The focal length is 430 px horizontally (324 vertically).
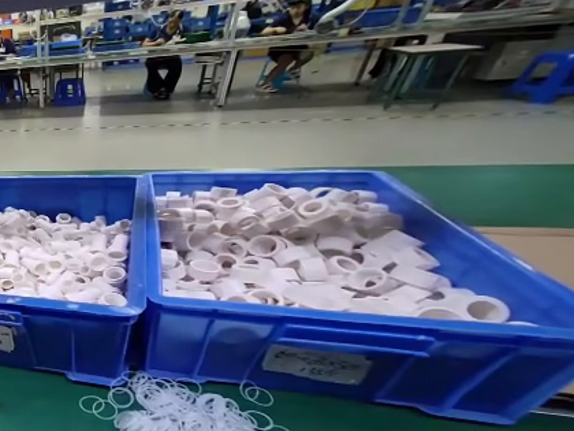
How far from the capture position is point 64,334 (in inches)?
17.51

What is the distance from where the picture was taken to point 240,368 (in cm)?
55.9

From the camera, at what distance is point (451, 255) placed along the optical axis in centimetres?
74.7

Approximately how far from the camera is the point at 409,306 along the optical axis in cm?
65.0

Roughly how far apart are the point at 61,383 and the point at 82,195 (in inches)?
19.28

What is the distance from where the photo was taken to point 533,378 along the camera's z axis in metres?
0.601

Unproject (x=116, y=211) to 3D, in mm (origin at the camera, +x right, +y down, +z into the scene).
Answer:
(-254, -18, 834)

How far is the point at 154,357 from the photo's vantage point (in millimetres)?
526

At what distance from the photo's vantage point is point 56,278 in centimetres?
53.6

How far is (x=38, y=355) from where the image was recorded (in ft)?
1.513

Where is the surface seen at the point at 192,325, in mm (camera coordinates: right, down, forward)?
(-73, 154, 501)

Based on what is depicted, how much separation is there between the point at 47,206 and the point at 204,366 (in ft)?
1.642

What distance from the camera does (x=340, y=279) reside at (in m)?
0.720

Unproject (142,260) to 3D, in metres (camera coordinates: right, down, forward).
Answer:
(-0.130, 0.065, 0.523)
